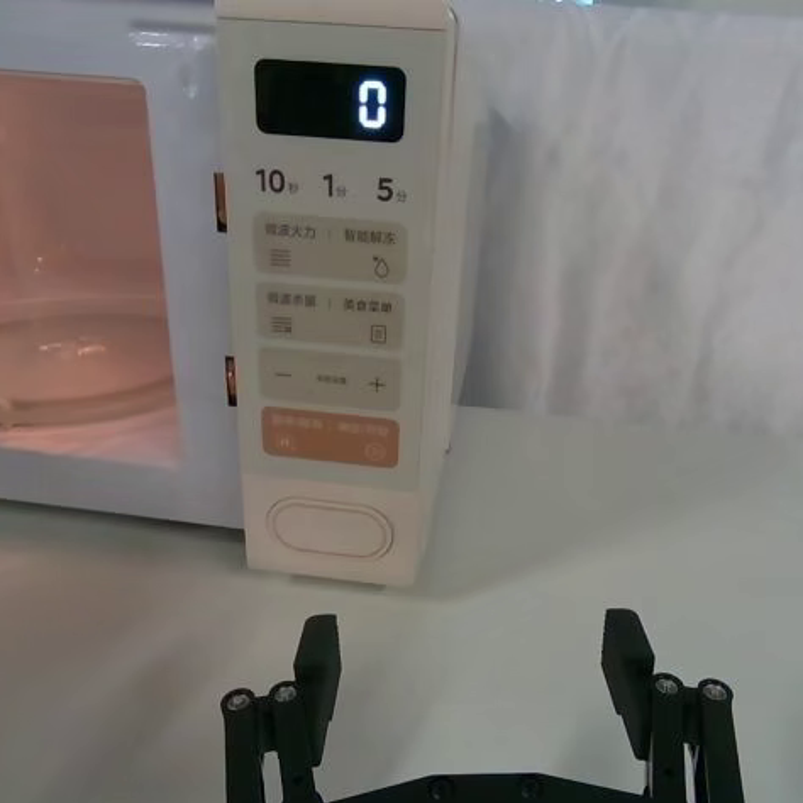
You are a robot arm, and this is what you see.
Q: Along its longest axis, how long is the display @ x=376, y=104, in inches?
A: Lengthwise, the display @ x=376, y=104 comes in at around 2.0 in.
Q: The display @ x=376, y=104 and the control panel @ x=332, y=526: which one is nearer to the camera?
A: Between the display @ x=376, y=104 and the control panel @ x=332, y=526, the lens is nearest to the display.
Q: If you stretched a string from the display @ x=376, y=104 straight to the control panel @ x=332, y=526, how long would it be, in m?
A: The estimated distance from the control panel @ x=332, y=526 to the display @ x=376, y=104 is 0.174 m.
